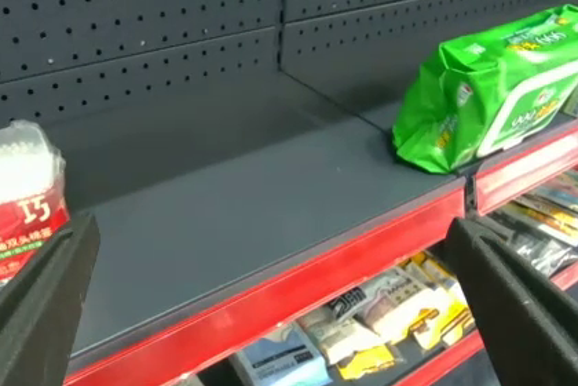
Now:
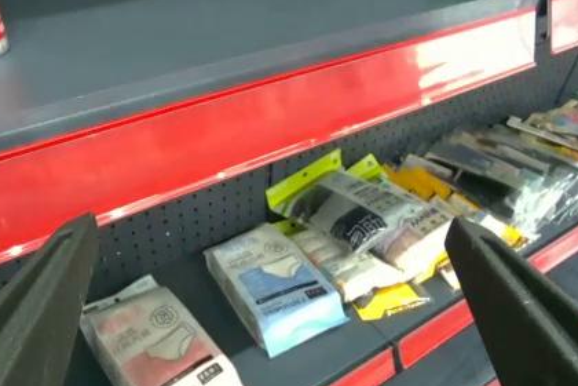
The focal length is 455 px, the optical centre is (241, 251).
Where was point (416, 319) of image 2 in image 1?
[390, 377]
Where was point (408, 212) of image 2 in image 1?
[384, 285]
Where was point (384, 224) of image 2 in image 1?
[363, 295]
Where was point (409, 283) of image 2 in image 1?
[385, 345]
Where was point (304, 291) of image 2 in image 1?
[294, 356]
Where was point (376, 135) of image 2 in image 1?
hidden
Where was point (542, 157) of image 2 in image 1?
[509, 223]
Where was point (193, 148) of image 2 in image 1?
[208, 339]
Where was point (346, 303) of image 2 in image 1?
[329, 366]
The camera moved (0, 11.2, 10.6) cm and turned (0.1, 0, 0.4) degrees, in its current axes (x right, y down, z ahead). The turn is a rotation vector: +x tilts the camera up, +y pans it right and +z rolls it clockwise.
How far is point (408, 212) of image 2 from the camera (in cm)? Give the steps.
In image 1: (384, 285)
Lens distortion: small
Corrected for the turn = (384, 285) rotated by (-0.1, 0, -0.4) degrees = (384, 285)
Shift in y = 285 - 212 = 73 px
Pixels from centre = 285 - 251 = 34 px
Depth = (focal length · move down - pixels from centre · move ahead) / shift = (455 · 11.2 - 34 · 10.6) / 73 = (5096 - 360.4) / 73 = 4735.6 / 73 = 64.9 cm
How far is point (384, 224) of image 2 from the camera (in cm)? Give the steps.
In image 1: (363, 295)
Lens distortion: small
Corrected for the turn = (363, 295) rotated by (-0.1, 0, -0.4) degrees = (363, 295)
Shift in y = 295 - 224 = 71 px
Pixels from centre = 295 - 251 = 44 px
Depth = (focal length · move down - pixels from centre · move ahead) / shift = (455 · 11.2 - 44 · 10.6) / 71 = (5096 - 466.4) / 71 = 4629.6 / 71 = 65.2 cm
